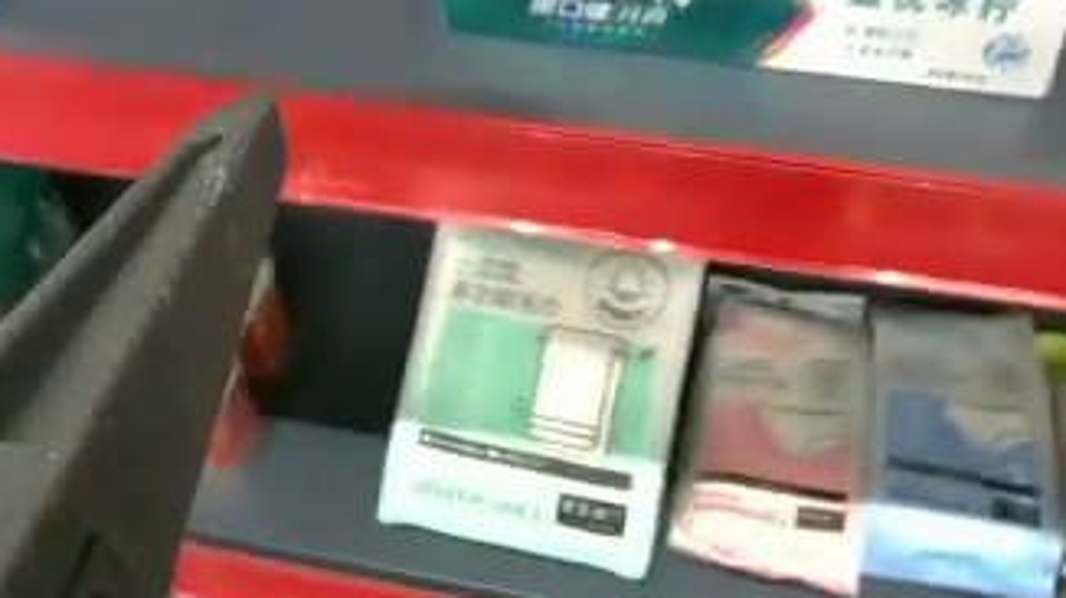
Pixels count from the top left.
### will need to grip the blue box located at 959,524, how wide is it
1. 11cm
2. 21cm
1.

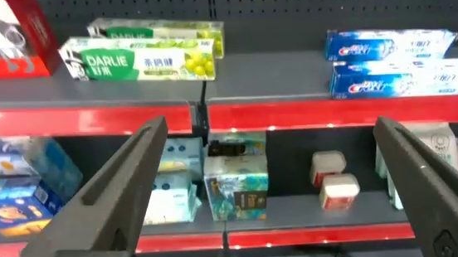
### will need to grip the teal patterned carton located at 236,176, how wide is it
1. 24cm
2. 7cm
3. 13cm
3.

